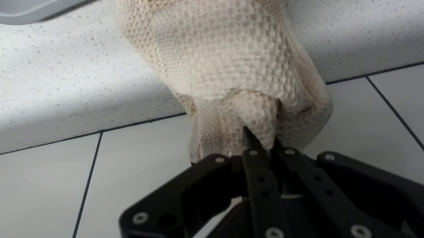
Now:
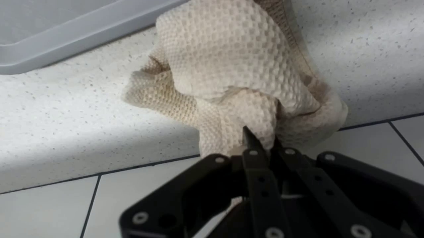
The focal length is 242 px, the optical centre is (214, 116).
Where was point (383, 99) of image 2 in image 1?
[360, 54]
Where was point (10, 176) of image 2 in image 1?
[17, 134]
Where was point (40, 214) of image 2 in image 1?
[48, 167]
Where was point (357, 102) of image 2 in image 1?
[337, 56]
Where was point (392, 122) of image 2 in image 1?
[369, 77]
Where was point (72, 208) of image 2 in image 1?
[78, 160]
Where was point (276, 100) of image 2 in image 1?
moved
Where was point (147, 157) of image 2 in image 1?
[146, 113]
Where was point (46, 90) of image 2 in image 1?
[50, 43]
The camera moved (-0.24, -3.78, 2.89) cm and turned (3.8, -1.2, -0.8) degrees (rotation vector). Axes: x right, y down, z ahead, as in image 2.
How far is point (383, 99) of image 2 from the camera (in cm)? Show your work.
Same point in image 1: (360, 54)
Lens distortion: small
Corrected for the turn = (360, 54) rotated by (-3.8, 1.2, 0.8) degrees = (366, 72)
Disparity in y = 72 - 99 = -27 px
Pixels from centre = 72 - 116 = -44 px
Depth = (focal length * move down - pixels from centre * move ahead) / disparity = (242 * (-3.78) - (-44) * 2.89) / (-27) = (-914.76 - (-127.16)) / (-27) = -787.6 / (-27) = 29.2 cm
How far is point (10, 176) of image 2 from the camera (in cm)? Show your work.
Same point in image 1: (17, 134)
Lens distortion: small
Corrected for the turn = (17, 134) rotated by (-3.8, 1.2, 0.8) degrees = (24, 147)
Disparity in y = 147 - 176 = -29 px
Pixels from centre = 147 - 116 = 31 px
Depth = (focal length * move down - pixels from centre * move ahead) / disparity = (242 * (-3.78) - 31 * 2.89) / (-29) = (-914.76 - 89.59) / (-29) = -1004.35 / (-29) = 34.6 cm
